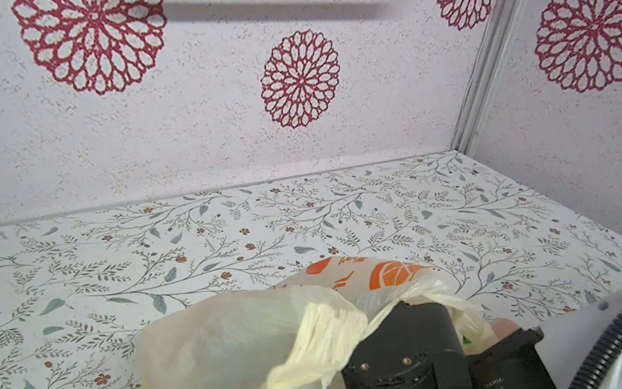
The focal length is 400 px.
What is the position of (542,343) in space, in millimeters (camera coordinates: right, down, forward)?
(104, 65, 190)

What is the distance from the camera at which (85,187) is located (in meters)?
0.630

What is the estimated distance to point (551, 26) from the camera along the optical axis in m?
0.870

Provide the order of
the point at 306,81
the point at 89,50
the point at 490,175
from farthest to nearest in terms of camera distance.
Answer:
the point at 490,175
the point at 306,81
the point at 89,50

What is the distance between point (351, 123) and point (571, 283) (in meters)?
0.472

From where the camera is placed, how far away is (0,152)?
0.546 meters

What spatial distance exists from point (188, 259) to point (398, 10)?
1.960 ft

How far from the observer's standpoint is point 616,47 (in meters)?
0.785

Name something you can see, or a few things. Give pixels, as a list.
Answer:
- loop handle (304, 353)

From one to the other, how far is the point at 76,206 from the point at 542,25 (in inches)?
37.37

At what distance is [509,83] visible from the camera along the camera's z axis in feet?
3.127

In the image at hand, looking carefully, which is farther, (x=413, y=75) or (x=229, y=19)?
(x=413, y=75)

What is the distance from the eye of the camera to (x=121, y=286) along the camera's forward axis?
1.570ft

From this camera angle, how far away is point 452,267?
1.927 ft

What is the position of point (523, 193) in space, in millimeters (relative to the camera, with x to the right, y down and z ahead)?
(395, 3, 808)

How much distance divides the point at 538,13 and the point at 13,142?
0.989 meters

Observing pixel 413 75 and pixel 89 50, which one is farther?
pixel 413 75

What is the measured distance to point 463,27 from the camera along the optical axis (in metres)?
0.915
